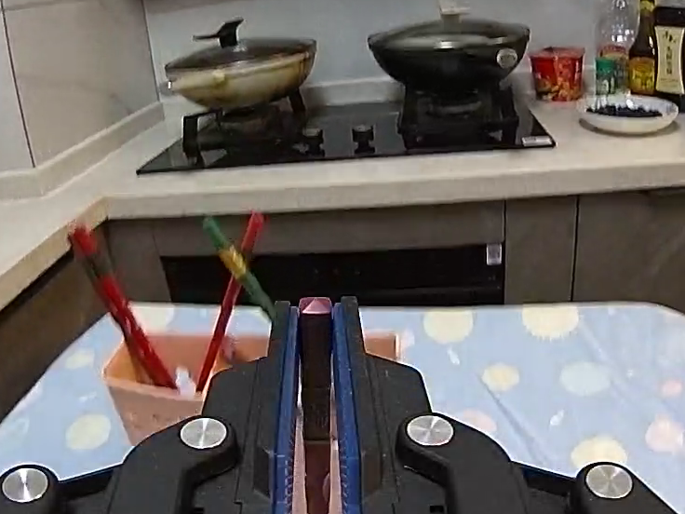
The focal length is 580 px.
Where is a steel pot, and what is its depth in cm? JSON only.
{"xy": [234, 74], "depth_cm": 106.3}
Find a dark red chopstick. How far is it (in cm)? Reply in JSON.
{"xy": [84, 243], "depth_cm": 36.1}
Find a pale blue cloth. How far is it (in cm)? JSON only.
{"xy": [570, 386], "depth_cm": 46.8}
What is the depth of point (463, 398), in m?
0.48
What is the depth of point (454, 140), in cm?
100.6
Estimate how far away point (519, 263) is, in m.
0.90
